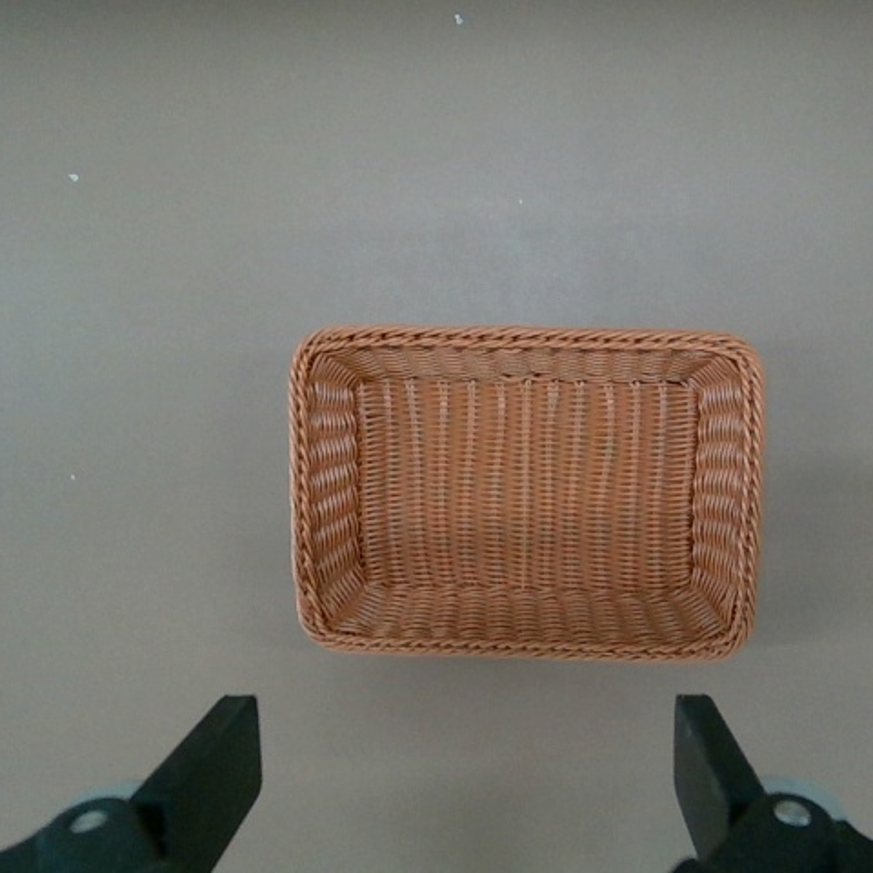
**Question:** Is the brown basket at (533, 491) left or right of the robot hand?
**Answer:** I'd say right.

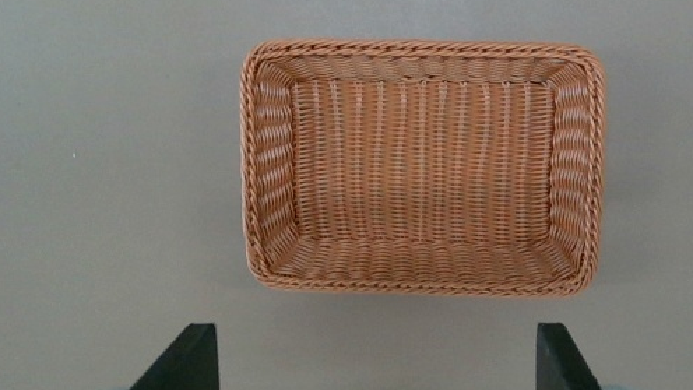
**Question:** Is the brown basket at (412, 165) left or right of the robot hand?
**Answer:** I'd say right.

